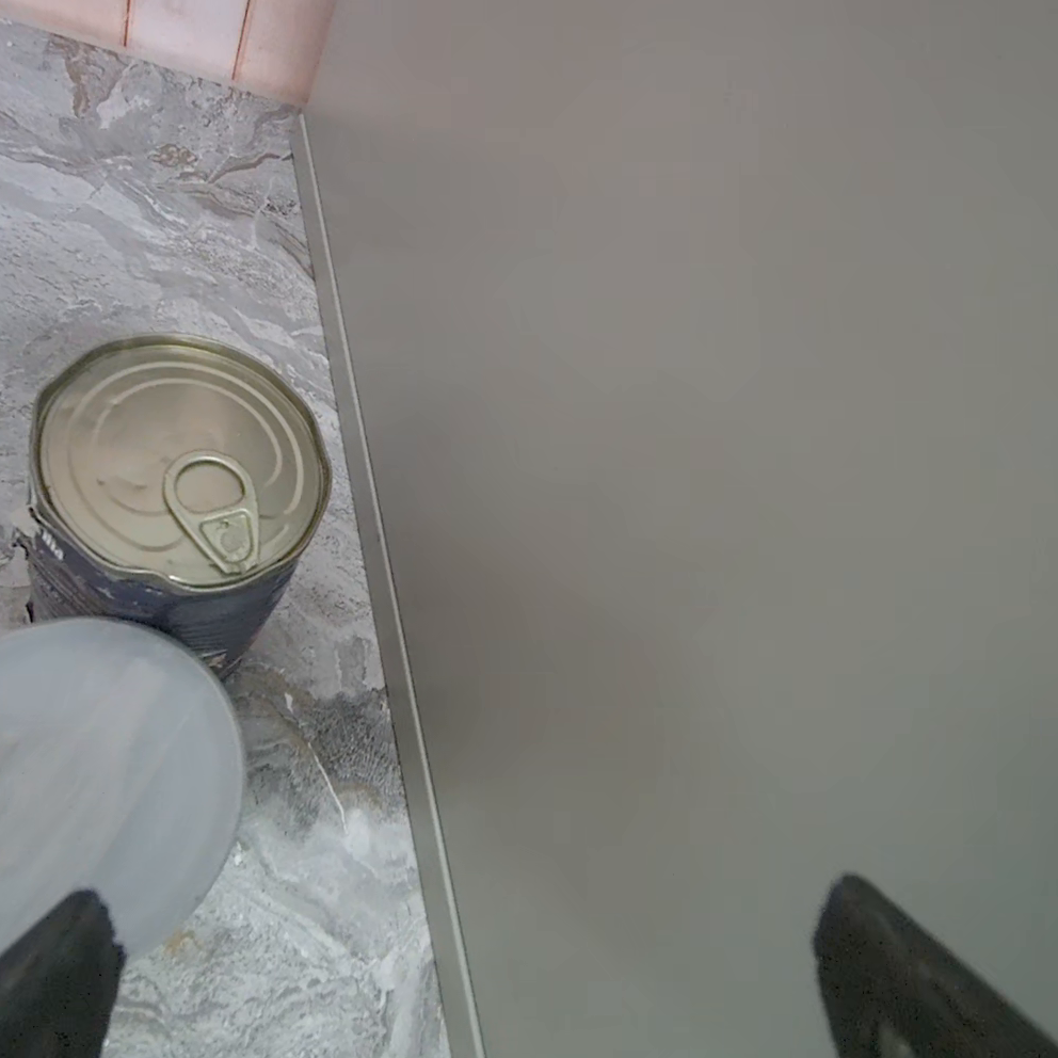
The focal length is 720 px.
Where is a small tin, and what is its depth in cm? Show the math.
Location: (176, 444)
Endpoints: (130, 620), (215, 344)
Apparent size = √((215 − 130)² + (620 − 344)²) = 289 px
Real size ≈ 7.5 cm
Distance = focal length × real size ÷ apparent size = 720 × 7.5 ÷ 289 = 18.7 cm
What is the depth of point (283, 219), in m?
0.40
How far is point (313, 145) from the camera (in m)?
0.40
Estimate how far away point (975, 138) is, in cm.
11.2
